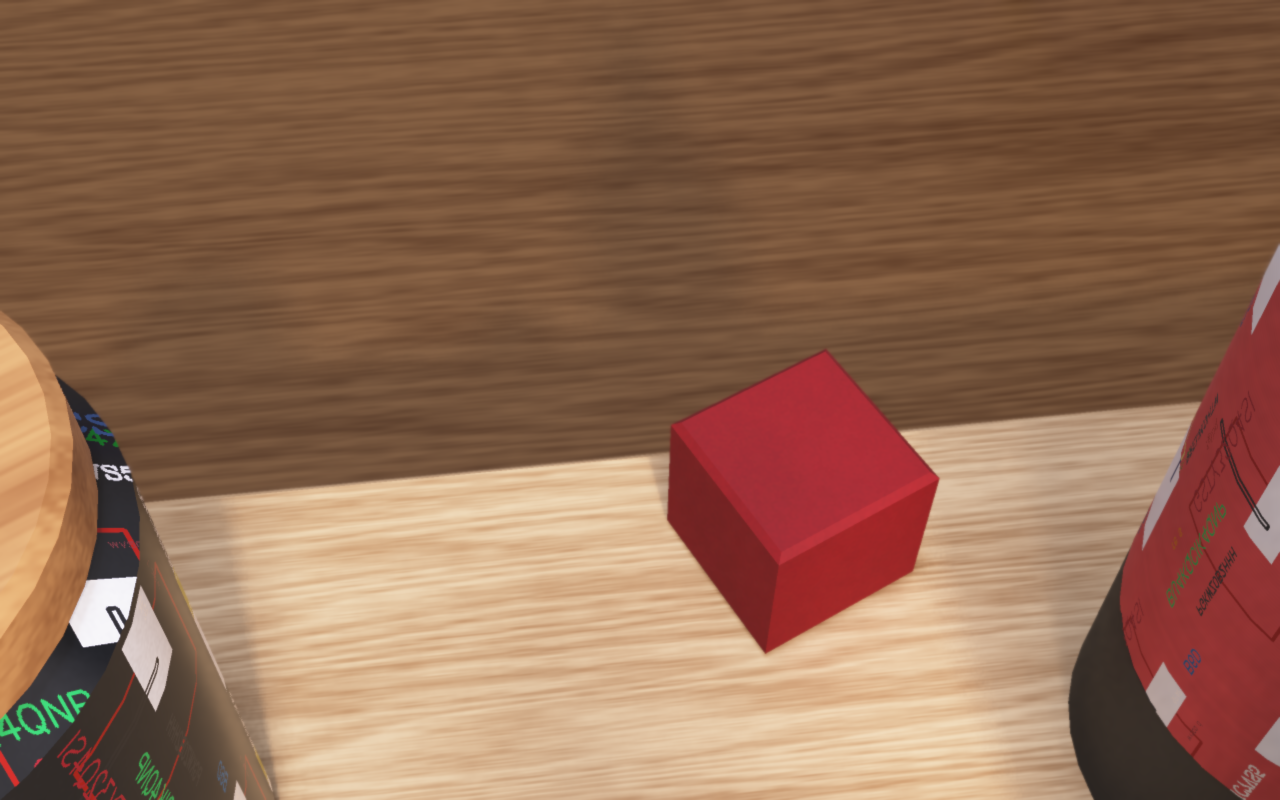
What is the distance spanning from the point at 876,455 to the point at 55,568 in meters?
0.161

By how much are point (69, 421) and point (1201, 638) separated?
16.7 cm

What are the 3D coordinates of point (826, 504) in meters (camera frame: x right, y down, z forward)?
(0.034, 0.019, 0.286)

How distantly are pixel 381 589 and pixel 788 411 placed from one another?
91 mm

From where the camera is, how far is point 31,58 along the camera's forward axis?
4.636 ft

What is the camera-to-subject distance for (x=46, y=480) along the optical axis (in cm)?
17.9

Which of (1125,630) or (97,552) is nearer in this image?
(97,552)

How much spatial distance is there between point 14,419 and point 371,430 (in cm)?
98.7

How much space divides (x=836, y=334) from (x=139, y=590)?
1053 millimetres

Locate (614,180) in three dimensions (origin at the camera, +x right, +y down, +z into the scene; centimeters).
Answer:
(-2.2, -18.8, 132.4)

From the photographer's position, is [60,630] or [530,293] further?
[530,293]

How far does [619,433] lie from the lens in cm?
116.3

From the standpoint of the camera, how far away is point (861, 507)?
11.23 inches

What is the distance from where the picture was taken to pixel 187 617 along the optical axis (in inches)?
8.77

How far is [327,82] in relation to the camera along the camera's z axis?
139.7cm

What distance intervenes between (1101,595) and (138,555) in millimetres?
200

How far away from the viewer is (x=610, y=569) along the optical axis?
32.0 cm

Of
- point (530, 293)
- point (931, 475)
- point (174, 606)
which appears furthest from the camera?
point (530, 293)

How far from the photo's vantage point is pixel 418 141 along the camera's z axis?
135.1cm

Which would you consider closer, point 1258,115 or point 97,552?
point 97,552

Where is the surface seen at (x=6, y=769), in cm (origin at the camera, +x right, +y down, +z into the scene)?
(-7.3, 4.2, 17.7)

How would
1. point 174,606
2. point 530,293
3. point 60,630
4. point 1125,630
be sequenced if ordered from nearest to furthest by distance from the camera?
point 60,630
point 174,606
point 1125,630
point 530,293

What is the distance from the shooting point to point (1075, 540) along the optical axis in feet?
1.065
